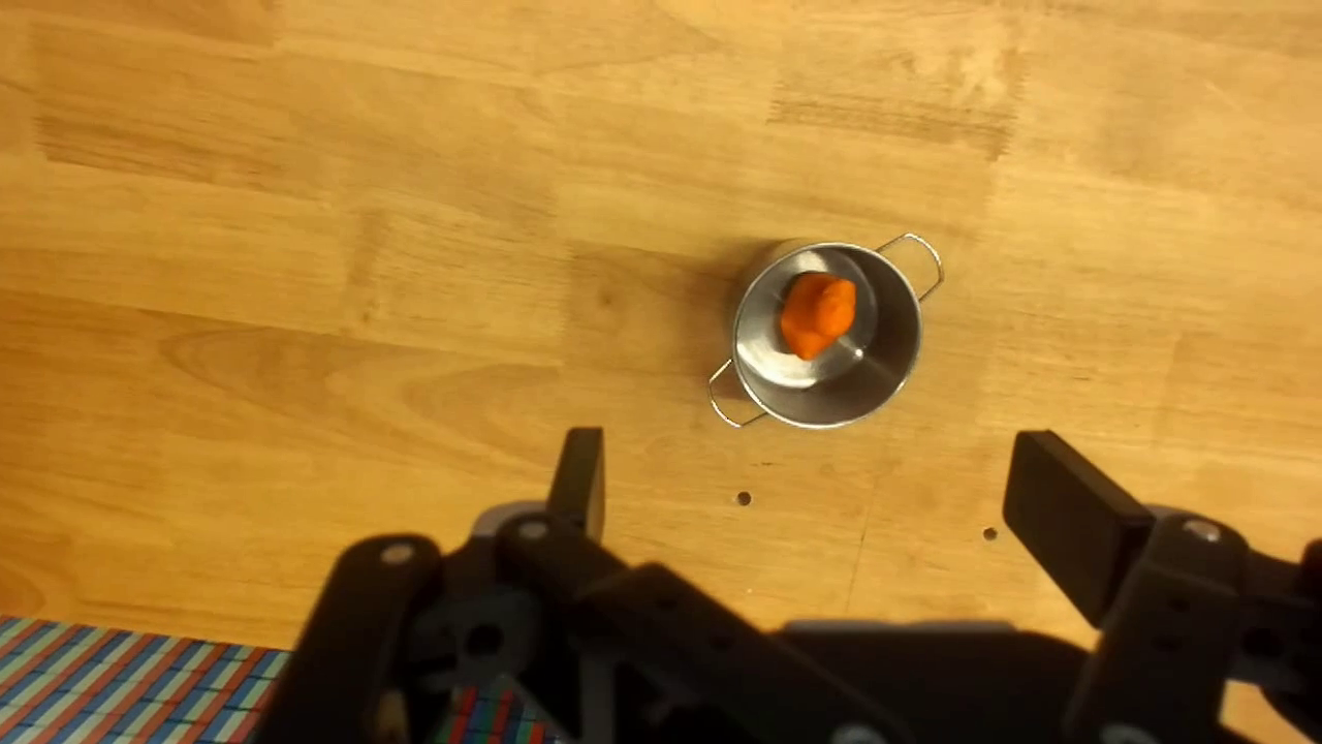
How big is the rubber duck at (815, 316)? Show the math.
Physical span ≈ 4.9 cm
Opposite edges: (804, 361), (827, 274)
Span in the image = √((827 - 804)² + (361 - 274)²) = 90 px
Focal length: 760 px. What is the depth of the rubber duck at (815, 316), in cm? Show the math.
Distance = focal length × physical span / span in the image = 760 × 4.9 / 90 = 41.4 cm
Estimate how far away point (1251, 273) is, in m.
0.436
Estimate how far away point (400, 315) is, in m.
0.448
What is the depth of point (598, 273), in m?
0.440
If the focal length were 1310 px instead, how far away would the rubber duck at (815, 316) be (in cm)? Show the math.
Distance = focal length × physical span / span in the image = 1310 × 4.9 / 90 = 71.3 cm
